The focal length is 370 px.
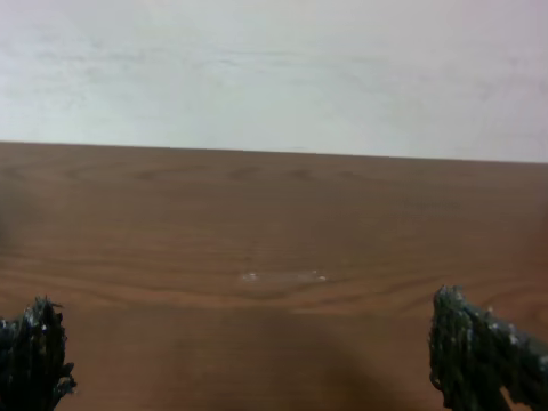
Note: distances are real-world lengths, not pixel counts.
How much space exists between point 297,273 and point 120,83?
1.297 feet

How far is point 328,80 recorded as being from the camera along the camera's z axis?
0.56m

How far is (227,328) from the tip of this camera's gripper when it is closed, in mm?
218

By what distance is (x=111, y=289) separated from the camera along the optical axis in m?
0.33

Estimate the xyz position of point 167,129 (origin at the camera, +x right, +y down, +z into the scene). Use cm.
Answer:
(-17.1, -12.2, 57.9)

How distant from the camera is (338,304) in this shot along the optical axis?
0.34m

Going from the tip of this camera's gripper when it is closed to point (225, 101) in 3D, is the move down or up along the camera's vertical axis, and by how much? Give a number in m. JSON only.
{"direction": "up", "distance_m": 0.194}

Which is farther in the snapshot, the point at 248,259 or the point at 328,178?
the point at 328,178

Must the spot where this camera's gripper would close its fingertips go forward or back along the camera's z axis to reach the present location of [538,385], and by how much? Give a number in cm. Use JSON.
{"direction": "back", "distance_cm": 2.9}

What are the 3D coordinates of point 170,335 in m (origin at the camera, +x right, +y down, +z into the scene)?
(-0.083, 0.104, 0.290)

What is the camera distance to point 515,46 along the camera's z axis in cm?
55.0

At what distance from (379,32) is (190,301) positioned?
0.44m

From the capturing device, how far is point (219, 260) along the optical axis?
1.213ft

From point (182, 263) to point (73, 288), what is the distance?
101 mm

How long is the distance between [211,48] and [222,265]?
1.070 feet

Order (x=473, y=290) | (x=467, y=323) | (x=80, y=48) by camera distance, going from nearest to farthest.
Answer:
1. (x=467, y=323)
2. (x=473, y=290)
3. (x=80, y=48)

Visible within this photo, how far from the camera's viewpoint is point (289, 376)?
0.887 ft

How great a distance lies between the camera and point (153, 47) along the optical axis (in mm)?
514

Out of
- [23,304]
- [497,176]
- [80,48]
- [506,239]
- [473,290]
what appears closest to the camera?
[23,304]

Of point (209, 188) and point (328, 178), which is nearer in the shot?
point (209, 188)

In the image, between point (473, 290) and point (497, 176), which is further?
point (497, 176)

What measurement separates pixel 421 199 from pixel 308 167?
0.16 metres

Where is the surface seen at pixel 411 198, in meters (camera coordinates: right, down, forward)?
(0.181, -0.010, 0.510)

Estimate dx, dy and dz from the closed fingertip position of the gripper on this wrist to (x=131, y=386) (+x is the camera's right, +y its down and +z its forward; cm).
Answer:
(-9.1, 9.3, 15.6)

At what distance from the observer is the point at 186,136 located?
0.59m

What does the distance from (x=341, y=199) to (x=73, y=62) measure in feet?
1.42

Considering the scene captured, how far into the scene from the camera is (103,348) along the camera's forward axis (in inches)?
10.73
